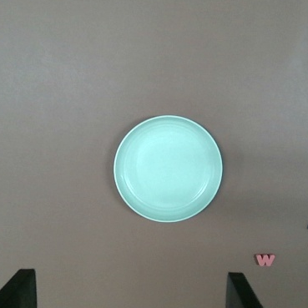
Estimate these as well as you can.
Input: narrower than 10 cm, the green plate located at (168,168)? Reply YES or NO.
Output: NO
